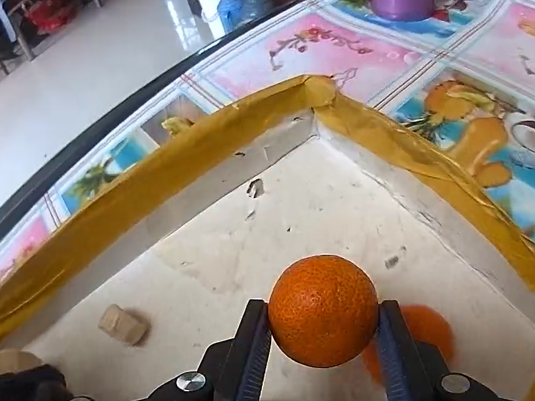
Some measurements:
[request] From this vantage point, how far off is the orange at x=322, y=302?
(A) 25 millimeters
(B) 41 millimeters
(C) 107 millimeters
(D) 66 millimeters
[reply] C
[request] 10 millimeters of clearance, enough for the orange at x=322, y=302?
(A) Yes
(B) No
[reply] B
